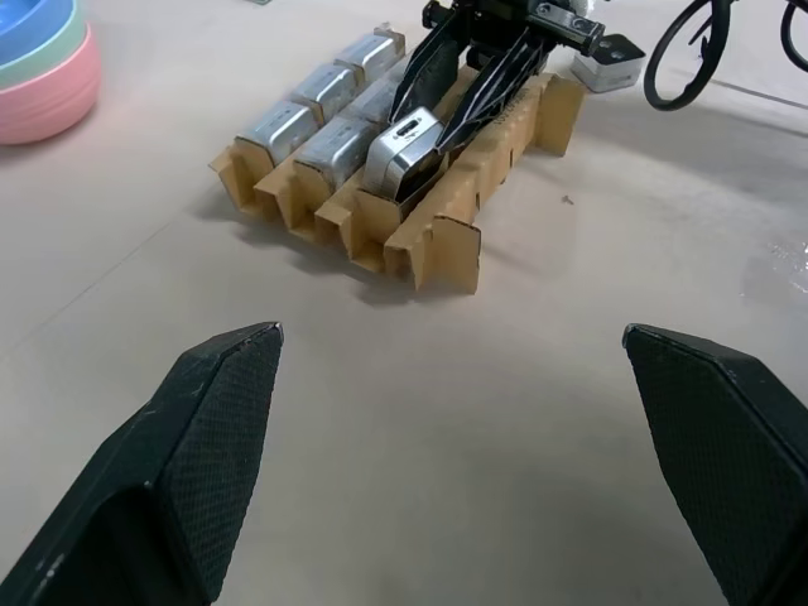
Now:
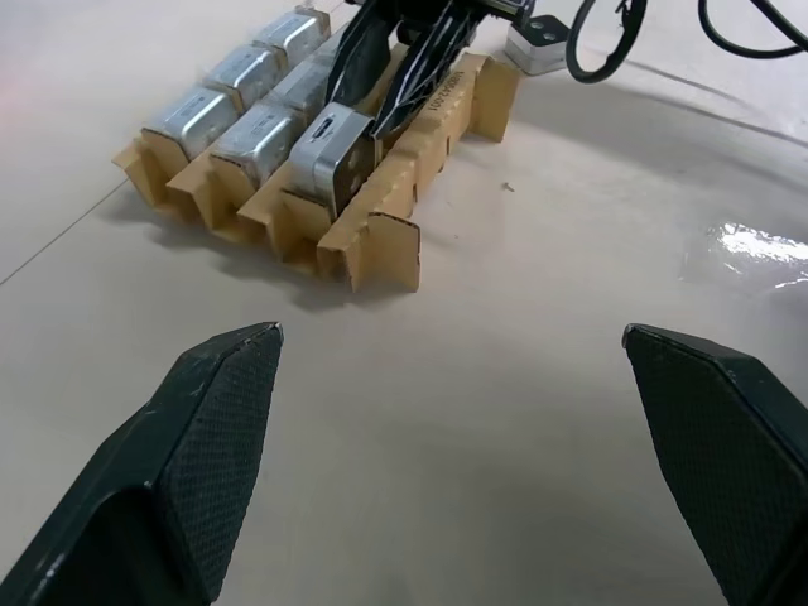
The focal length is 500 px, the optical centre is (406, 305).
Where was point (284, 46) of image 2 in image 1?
[363, 64]
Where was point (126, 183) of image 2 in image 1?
[218, 185]
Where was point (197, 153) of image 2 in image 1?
[282, 159]
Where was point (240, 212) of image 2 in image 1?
[317, 213]
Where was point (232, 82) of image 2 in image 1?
[315, 97]
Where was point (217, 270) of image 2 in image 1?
[292, 267]
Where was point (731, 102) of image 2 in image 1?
out of view
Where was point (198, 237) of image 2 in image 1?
[278, 236]
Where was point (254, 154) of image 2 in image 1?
[332, 162]
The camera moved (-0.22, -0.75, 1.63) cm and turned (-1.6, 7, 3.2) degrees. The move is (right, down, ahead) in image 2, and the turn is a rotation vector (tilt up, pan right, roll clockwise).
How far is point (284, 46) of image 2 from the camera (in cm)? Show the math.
Same point in image 1: (363, 64)
Lens distortion: small
Corrected for the turn = (363, 64) rotated by (1.6, -7, -3.2) degrees = (285, 46)
Shift in x = 285 − 284 = 1 px, too small to triangulate
Estimated depth ≈ 30.1 cm
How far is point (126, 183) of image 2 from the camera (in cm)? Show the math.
Same point in image 1: (218, 185)
Lens distortion: small
Corrected for the turn = (218, 185) rotated by (1.6, -7, -3.2) degrees = (135, 176)
Shift in x = 135 − 126 = 9 px, too small to triangulate
Estimated depth ≈ 29.3 cm
